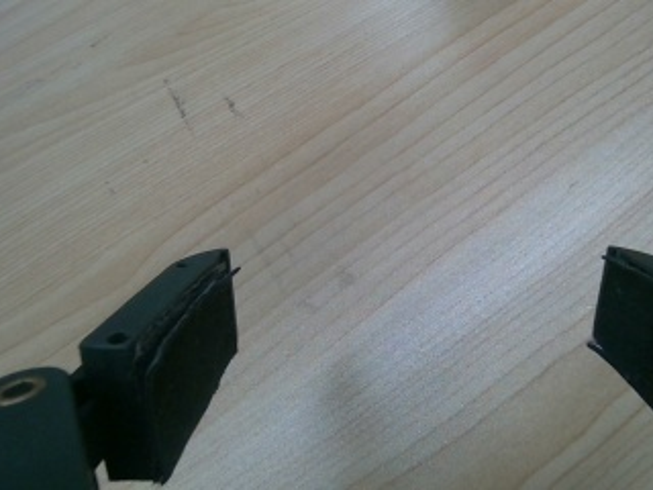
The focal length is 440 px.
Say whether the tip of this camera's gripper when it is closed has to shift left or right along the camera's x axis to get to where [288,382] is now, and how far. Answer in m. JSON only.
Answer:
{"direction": "left", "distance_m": 0.032}

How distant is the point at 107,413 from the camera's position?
0.067 meters

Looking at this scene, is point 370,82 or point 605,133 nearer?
point 605,133

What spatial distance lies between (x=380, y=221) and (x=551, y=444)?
0.089 m

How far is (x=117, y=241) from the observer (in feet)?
0.618

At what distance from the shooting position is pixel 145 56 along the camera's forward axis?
0.232 metres

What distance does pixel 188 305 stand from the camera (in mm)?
79

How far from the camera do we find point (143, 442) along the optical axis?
0.069m

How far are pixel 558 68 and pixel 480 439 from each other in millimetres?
144

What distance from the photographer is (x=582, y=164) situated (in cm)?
15.1

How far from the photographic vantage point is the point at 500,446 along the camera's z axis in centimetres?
12.3

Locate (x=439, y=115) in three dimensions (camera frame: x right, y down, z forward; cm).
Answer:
(4.6, -5.2, 17.4)

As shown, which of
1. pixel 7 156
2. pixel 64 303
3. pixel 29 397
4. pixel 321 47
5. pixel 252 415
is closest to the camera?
pixel 29 397

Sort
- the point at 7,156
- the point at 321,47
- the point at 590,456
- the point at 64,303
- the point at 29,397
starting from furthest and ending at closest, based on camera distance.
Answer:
the point at 7,156 > the point at 321,47 > the point at 64,303 > the point at 590,456 > the point at 29,397

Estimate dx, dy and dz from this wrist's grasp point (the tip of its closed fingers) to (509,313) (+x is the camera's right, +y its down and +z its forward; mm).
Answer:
(38, 15, 25)

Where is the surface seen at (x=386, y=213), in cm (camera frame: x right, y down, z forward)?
(2.3, -1.2, 16.3)

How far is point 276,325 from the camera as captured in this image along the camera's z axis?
0.156 metres

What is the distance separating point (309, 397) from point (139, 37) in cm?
20.5

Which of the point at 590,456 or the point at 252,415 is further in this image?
the point at 252,415

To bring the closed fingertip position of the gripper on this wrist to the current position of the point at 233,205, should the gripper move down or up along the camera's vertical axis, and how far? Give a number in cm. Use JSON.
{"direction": "up", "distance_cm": 2.3}

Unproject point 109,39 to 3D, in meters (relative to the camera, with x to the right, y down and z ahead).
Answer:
(-0.114, -0.109, 0.245)

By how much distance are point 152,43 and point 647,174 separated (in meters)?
0.234

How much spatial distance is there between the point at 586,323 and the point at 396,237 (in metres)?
0.067

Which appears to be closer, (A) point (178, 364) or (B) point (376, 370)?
(A) point (178, 364)

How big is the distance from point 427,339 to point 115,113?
18.0 cm

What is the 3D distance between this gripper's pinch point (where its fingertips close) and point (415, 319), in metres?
0.038

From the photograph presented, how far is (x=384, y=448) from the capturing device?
5.18 inches
